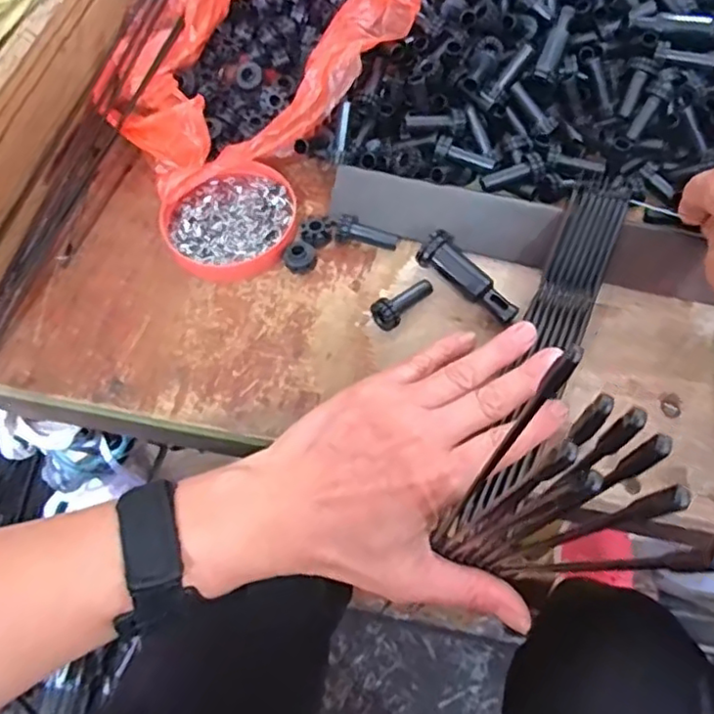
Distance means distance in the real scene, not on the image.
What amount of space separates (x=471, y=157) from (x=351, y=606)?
0.815 meters

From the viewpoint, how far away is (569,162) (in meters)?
0.388

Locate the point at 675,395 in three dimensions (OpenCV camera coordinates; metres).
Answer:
(0.172, 0.020, 0.344)

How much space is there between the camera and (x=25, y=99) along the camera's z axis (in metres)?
0.365

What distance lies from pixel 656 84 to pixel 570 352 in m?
0.192

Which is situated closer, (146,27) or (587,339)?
(587,339)

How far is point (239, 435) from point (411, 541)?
106 mm

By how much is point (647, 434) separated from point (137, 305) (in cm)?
29.3

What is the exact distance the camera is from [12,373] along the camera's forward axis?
0.366 m

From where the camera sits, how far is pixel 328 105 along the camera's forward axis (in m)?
0.372

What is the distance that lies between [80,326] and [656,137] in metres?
0.377

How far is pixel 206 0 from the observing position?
40.5cm

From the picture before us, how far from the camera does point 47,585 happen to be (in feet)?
0.896

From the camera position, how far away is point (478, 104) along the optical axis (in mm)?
384

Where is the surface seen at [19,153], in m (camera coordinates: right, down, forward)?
(-0.196, -0.119, 0.370)

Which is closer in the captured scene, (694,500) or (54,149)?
(694,500)

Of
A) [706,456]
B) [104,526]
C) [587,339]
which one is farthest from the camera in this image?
[587,339]

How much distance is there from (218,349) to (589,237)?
22.2 centimetres

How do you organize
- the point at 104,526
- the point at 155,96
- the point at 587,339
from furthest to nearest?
the point at 155,96 > the point at 587,339 > the point at 104,526

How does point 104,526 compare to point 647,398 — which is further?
point 647,398

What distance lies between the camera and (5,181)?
36.4 centimetres

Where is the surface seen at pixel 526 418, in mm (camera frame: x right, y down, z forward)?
(86, 30, 327)

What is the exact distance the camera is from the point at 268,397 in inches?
13.92
